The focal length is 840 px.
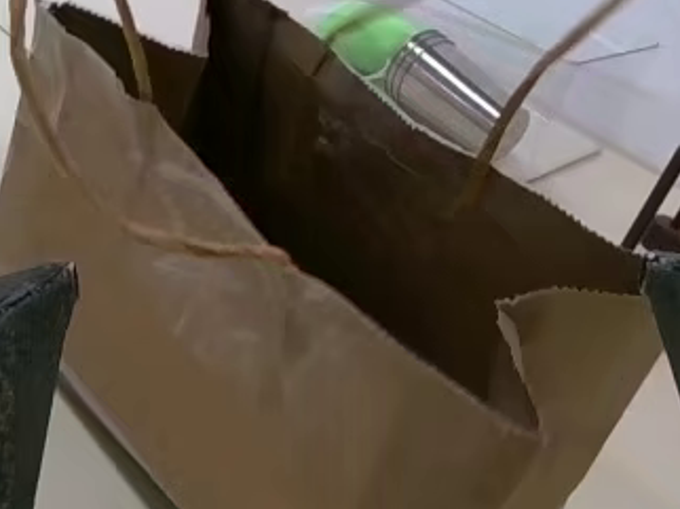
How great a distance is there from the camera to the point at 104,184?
236mm

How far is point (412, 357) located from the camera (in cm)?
17.5

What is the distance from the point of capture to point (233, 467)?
0.742 feet

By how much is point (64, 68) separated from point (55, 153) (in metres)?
0.026

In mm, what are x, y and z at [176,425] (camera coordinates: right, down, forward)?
(-47, 49, 237)

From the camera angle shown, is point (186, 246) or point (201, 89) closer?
point (186, 246)

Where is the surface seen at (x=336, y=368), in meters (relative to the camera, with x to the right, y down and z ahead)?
(-0.001, 0.026, 0.190)

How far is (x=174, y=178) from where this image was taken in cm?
22.1

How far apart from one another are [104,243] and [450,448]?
117mm

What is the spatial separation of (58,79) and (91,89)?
0.017 m

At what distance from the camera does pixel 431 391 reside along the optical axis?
0.586 feet

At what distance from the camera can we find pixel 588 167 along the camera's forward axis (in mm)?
636

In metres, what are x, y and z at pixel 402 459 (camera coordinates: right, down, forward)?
(0.014, 0.046, 0.191)

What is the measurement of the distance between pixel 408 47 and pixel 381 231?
0.328m

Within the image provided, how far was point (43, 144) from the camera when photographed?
252 mm

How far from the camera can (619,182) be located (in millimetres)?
629

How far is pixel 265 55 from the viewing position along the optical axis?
0.297 m

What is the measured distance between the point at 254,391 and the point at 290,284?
3.2cm

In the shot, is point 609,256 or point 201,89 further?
point 201,89

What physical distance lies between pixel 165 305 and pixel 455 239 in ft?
0.306
